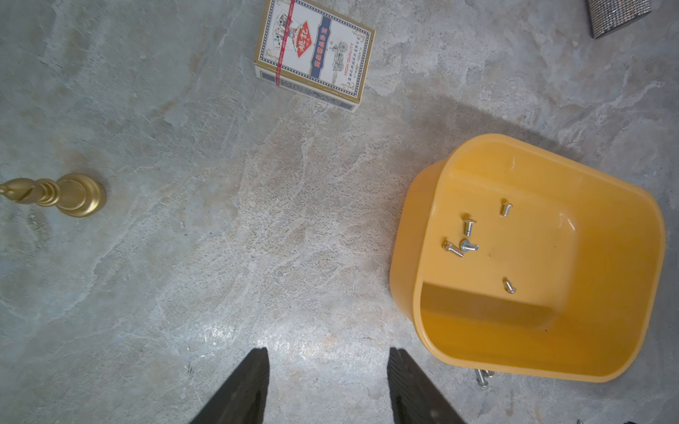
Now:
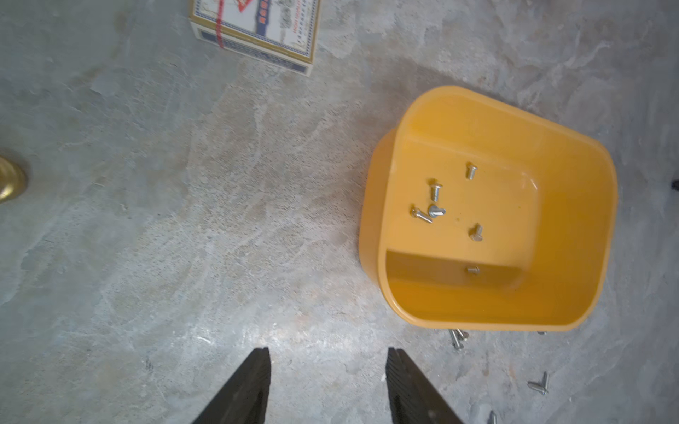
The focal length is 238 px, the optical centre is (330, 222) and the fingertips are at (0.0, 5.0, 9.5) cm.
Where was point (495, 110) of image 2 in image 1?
[538, 157]
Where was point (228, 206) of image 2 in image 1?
[272, 229]
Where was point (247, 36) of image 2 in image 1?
[303, 78]
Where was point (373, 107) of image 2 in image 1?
[412, 142]
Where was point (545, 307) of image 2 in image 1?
[578, 352]
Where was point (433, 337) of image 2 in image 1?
[457, 371]
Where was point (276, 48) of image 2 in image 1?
[327, 89]
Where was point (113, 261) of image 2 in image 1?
[168, 272]
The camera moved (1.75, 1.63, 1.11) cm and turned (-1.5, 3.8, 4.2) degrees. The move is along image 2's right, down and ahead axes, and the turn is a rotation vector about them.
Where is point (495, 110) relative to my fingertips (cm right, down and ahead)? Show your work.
Match in image 1: (538, 157)
Lens distortion: small, but non-square pixels can throw off triangulation
Depth by eye ≈ 17.8 cm
Right of the camera ≈ 12.4 cm
Down from the camera ≈ -7.9 cm
Offset = (right, down, depth) − fingertips = (12.4, -7.9, 17.8) − (0.0, 5.0, 9.5) = (12.4, -12.9, 8.3) cm
Would the fingertips close on that exact spot? no
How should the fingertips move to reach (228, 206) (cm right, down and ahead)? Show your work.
Match in image 1: (272, 229)
Lens distortion: small
Corrected for the turn = (272, 229) rotated by (1.5, -3.8, -4.2) degrees = (255, 228)
Parallax in x = 255 − 228 = 27 px
Pixels from centre = 255 − 330 = -75 px
Depth = (focal length × move right − pixels from centre × move ahead) ÷ parallax = (238 × 1.75 − (-75) × 1.11) ÷ 27 = (416.5 − (-83.25)) ÷ 27 = 499.75 ÷ 27 = 18.5 cm
Right of the camera = (x − centre x) × depth ÷ focal length = (228 − 330) × 18.5 ÷ 238 = -7.9 cm
Down from the camera = (y − centre y) × depth ÷ focal length = (206 − 222) × 18.5 ÷ 238 = -1.2 cm
Offset = (right, down, depth) − fingertips = (-7.9, -1.2, 18.5) − (0.0, 5.0, 9.5) = (-7.9, -6.2, 9.0) cm
Would the fingertips close on that exact spot? no
